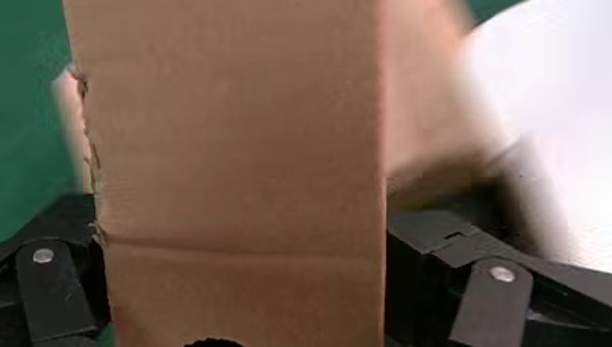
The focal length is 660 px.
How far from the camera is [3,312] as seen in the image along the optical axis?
0.11 metres

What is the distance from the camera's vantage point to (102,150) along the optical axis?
119 millimetres

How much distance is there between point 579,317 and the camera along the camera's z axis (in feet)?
0.40

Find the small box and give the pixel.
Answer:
[232, 170]

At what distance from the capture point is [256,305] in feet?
0.42
